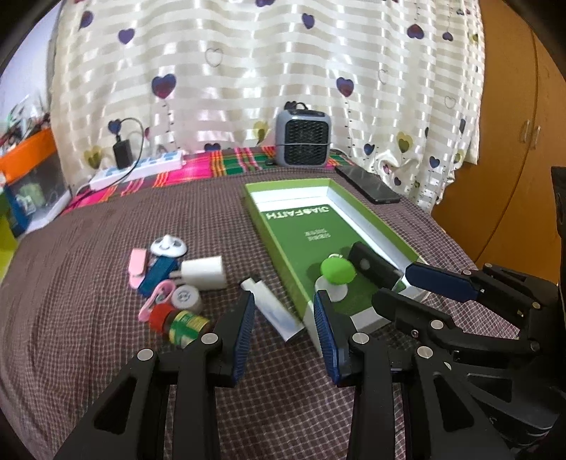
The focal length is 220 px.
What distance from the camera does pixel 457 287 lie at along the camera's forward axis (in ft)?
0.36

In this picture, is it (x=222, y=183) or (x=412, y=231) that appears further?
(x=222, y=183)

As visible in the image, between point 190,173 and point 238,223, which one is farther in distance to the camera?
point 190,173

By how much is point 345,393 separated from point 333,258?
123 mm

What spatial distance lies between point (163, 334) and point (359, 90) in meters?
0.71

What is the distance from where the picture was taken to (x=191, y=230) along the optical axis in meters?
0.28

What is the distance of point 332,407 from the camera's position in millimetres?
126

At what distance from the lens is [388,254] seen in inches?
9.92

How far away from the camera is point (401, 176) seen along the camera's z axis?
719mm

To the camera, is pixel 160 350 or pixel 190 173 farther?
pixel 190 173

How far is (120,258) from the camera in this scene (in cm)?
22.5

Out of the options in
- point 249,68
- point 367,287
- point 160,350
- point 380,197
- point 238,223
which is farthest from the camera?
point 249,68

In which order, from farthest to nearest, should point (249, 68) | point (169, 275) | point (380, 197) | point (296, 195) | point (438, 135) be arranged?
point (438, 135) > point (249, 68) > point (380, 197) > point (296, 195) > point (169, 275)

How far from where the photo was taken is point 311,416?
120mm

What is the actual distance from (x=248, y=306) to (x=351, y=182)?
375 mm

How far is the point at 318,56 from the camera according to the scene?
16.46 inches

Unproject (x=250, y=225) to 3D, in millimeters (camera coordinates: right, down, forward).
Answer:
(-43, -21, 291)

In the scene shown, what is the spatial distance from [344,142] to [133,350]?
2.246 ft

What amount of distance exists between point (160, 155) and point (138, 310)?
1.392 feet

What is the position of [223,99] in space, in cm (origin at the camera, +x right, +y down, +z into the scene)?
(-14.6, -34.7, 44.3)

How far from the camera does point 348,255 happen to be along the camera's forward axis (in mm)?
252

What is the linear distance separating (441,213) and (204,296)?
3.386ft

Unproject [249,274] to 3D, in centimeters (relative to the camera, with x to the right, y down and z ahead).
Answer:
(-3.4, 3.5, 22.4)
